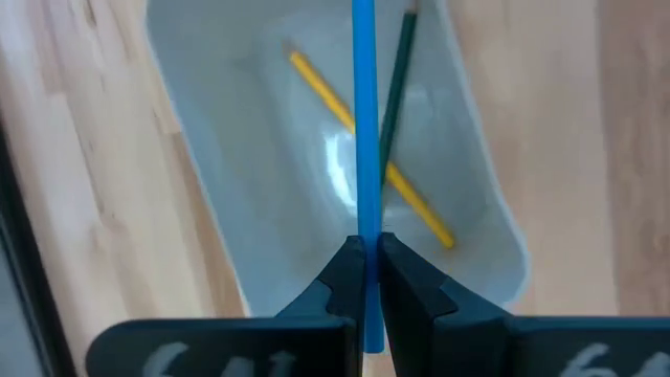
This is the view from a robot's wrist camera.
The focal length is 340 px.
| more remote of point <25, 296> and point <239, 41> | point <25, 296> |
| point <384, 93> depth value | 21.9 cm |
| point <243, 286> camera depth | 27.9 cm |
